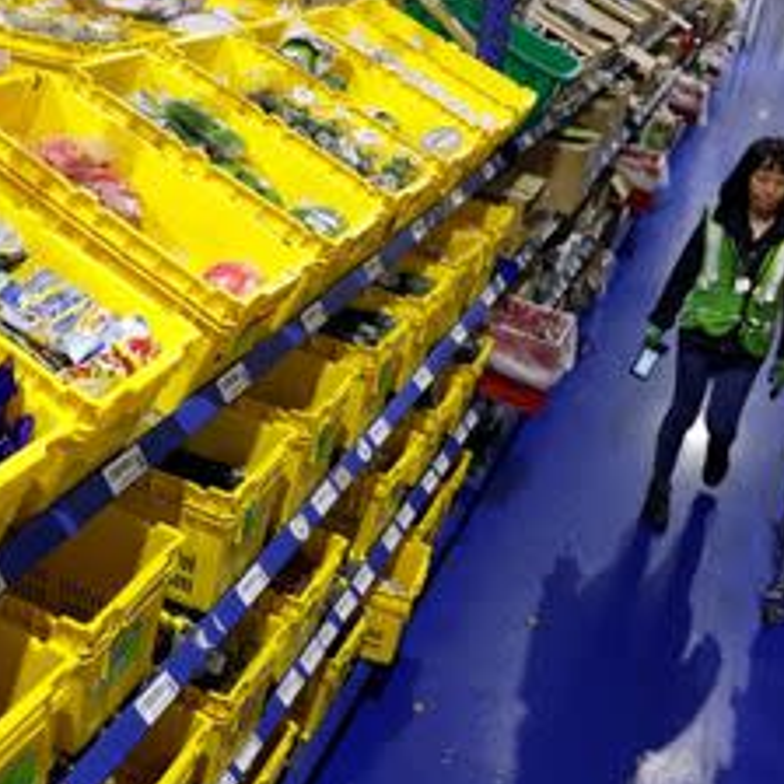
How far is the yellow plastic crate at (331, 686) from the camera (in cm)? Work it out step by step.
Edge pixels: (366, 619), (300, 733)
True size ≈ 36.3 cm
Apparent size = sqrt((366 - 300)^2 + (733 - 619)^2) = 132 px
Focal length ≈ 1100 px
Depth = focal length * true size / apparent size = 1100 * 36.3 / 132 = 302.5 cm
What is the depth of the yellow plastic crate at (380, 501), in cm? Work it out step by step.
Edge pixels: (425, 434), (345, 536)
True size ≈ 36.5 cm
Apparent size = sqrt((425 - 345)^2 + (536 - 434)^2) = 130 px
Depth = focal length * true size / apparent size = 1100 * 36.5 / 130 = 308.8 cm
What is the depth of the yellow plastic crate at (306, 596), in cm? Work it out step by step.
Edge pixels: (344, 537), (274, 673)
True size ≈ 36.9 cm
Apparent size = sqrt((344 - 274)^2 + (673 - 537)^2) = 153 px
Depth = focal length * true size / apparent size = 1100 * 36.9 / 153 = 265.3 cm
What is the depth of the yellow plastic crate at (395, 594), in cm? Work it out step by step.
Edge pixels: (419, 537), (368, 662)
True size ≈ 40.6 cm
Apparent size = sqrt((419 - 368)^2 + (662 - 537)^2) = 135 px
Depth = focal length * true size / apparent size = 1100 * 40.6 / 135 = 330.8 cm
